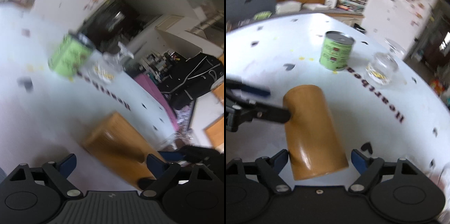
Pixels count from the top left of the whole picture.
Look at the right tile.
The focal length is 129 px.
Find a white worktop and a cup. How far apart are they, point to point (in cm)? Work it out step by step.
White worktop: at (378, 110), depth ≈ 26.6 cm
Cup: at (312, 132), depth ≈ 12.3 cm
Gap in the image plane ≈ 14.0 cm
Depth gap = 26.6 − 12.3 = 14.3 cm
Straight-line distance = √(gap in the image plane² + depth gap²) = √(14.0² + 14.3²) = 20.0 cm
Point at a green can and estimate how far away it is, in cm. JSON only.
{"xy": [336, 51], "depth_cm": 25.5}
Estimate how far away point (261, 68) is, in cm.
27.0
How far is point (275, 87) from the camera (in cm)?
24.8
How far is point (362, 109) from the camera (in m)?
0.258
